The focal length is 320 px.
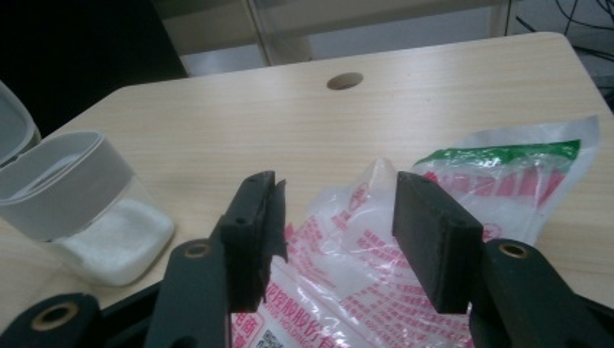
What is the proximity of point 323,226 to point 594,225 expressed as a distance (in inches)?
6.42

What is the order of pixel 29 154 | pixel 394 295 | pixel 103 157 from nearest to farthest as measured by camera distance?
pixel 394 295, pixel 103 157, pixel 29 154

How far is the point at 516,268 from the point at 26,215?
25.3 cm

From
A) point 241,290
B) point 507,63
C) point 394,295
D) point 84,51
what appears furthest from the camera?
point 84,51

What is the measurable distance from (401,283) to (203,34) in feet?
6.91

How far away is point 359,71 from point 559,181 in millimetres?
335

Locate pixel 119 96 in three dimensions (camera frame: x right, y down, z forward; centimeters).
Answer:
(-39.1, -16.2, 65.5)

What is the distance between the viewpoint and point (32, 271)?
0.30m

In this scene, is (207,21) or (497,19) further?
(207,21)

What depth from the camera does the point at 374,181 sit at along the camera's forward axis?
19.5 centimetres

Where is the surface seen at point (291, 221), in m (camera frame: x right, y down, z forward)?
(-0.012, 0.039, 0.258)

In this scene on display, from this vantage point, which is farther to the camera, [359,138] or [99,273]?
[359,138]

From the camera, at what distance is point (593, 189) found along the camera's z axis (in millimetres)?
207

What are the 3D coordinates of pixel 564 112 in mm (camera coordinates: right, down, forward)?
(223, -53, 270)

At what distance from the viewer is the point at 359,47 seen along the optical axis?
2325 millimetres

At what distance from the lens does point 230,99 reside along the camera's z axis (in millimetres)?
482

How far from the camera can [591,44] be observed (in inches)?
56.11

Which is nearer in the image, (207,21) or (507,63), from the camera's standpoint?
(507,63)

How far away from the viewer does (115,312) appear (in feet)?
0.20

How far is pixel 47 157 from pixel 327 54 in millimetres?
2372

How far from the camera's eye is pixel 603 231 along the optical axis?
0.18 m

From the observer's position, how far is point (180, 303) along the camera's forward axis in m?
0.05

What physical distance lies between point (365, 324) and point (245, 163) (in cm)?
23.1
